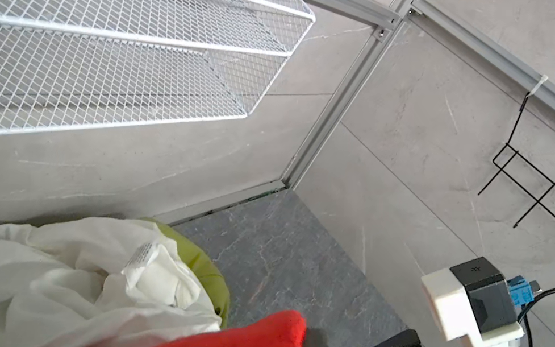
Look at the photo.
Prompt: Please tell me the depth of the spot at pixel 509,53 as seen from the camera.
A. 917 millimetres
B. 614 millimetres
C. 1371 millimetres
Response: B

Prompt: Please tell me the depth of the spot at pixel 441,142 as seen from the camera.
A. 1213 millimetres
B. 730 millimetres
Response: B

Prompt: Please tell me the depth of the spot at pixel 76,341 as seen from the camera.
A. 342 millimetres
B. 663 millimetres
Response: A

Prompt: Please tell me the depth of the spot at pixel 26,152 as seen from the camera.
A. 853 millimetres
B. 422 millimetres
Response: B

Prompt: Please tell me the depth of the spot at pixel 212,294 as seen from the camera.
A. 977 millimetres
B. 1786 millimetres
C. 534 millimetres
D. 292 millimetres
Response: C

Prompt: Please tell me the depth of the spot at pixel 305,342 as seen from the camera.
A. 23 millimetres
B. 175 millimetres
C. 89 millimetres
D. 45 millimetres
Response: C

